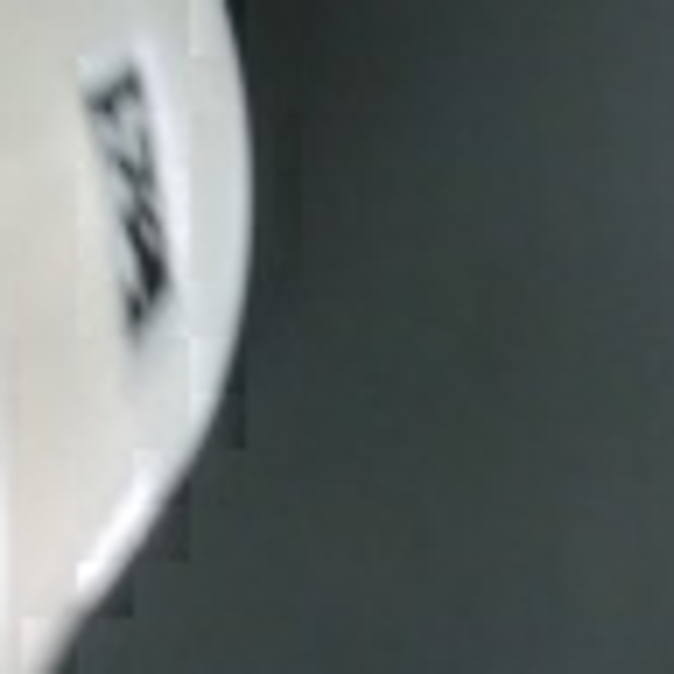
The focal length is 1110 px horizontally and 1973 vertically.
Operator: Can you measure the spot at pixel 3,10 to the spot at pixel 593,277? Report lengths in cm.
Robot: roughly 11.5 centimetres
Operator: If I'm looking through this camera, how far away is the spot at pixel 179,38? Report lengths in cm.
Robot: It's roughly 18.7 centimetres from the lens.
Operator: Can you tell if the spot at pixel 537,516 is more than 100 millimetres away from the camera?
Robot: yes
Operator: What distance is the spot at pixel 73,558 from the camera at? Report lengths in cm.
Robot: 14.7 centimetres, roughly.
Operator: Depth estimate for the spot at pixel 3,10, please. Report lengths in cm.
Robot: Somewhere near 14.6 centimetres.
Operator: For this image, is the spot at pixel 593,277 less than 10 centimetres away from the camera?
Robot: no
